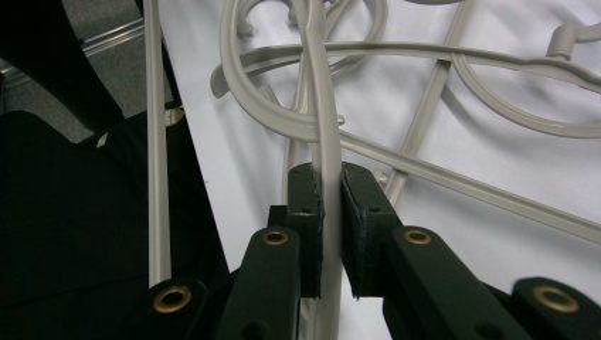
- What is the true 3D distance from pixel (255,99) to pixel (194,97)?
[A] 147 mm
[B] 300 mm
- [A] 147 mm
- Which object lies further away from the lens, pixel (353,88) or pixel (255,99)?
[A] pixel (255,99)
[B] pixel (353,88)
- [B] pixel (353,88)
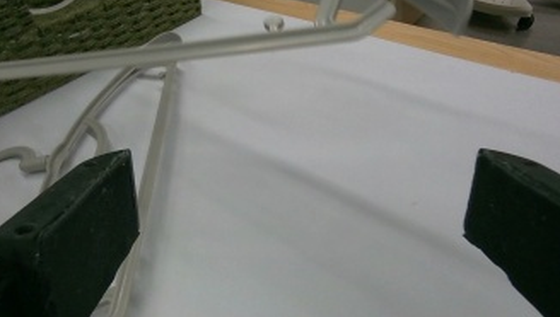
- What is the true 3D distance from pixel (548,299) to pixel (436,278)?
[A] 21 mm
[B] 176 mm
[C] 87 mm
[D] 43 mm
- [B] 176 mm
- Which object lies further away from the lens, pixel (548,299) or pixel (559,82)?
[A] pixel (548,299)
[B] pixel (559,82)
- [B] pixel (559,82)
